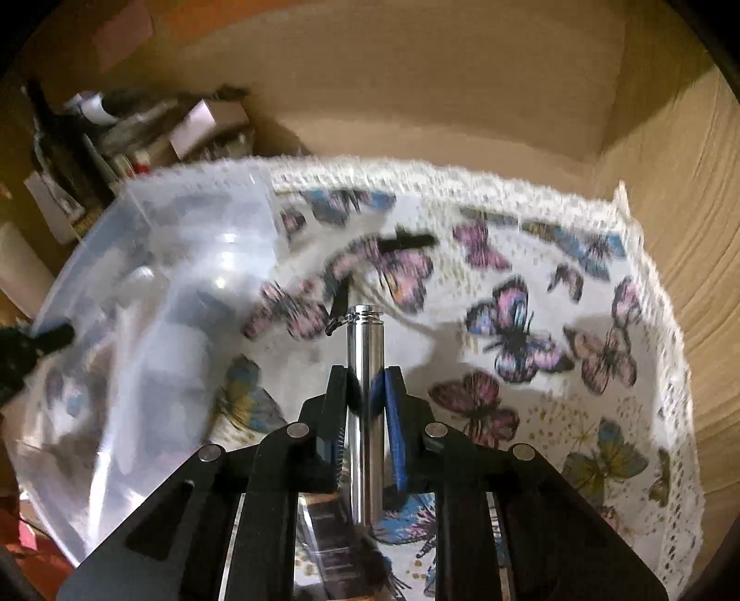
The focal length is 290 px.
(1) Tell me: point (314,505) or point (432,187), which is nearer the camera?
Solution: Point (314,505).
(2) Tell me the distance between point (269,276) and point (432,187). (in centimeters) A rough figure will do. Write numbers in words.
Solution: Sixteen centimetres.
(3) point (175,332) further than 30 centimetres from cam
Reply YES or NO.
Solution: NO.
